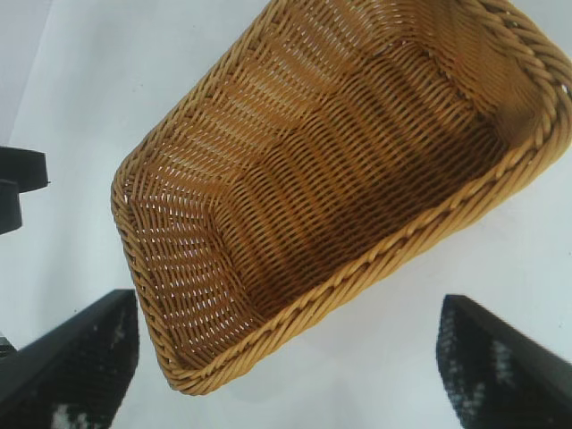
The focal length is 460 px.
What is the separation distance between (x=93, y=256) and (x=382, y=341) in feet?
1.035

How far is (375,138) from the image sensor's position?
31.9 centimetres

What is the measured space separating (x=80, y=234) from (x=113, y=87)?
16.4cm

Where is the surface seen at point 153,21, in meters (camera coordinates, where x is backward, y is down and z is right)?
(-0.490, -0.194, -0.144)

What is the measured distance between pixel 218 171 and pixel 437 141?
16.7 centimetres

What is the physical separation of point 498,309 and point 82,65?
0.513 metres

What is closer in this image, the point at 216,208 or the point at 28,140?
the point at 216,208

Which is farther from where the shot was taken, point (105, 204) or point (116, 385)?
point (105, 204)

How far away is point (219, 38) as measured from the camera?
1.409 ft

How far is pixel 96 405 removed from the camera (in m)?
0.097

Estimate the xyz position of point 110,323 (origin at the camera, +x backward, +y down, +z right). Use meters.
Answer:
(-0.102, 0.026, -0.040)

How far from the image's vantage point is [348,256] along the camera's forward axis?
12.31 inches

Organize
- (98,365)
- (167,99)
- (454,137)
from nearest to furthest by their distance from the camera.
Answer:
(98,365), (454,137), (167,99)

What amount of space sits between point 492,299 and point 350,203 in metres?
0.108

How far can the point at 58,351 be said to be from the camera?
0.085 meters

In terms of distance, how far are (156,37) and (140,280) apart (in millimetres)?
291

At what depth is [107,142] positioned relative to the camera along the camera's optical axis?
493mm

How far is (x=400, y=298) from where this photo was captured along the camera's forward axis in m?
0.291

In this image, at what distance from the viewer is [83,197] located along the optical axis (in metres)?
0.498

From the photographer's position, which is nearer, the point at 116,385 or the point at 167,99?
the point at 116,385

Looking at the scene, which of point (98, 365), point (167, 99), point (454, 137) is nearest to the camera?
point (98, 365)

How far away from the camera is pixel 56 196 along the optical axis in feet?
1.719

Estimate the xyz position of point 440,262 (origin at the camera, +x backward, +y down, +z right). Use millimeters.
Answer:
(-283, 36, 93)
